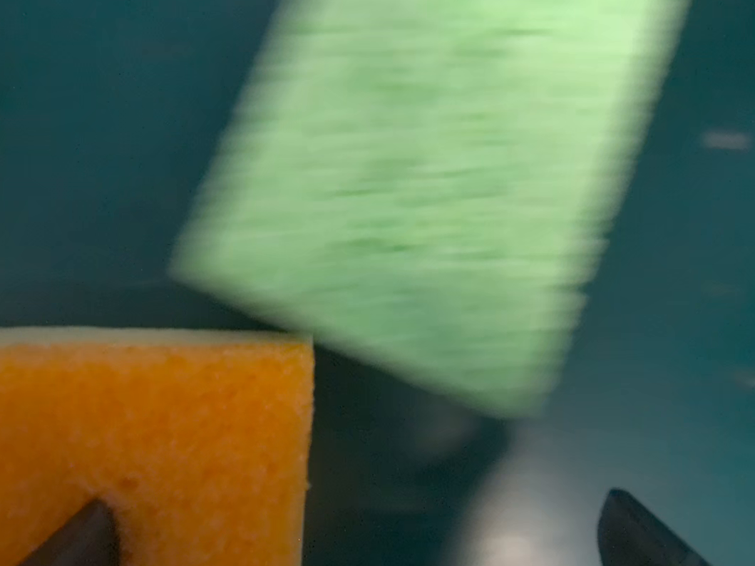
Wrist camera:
Relative to the orange sponge, is the gripper positioned on the left or the right in this image?
a: right b: left
Answer:
a
For the gripper to move toward the orange sponge, is the correct image-space direction up or down?
a: up b: down
Answer:
a
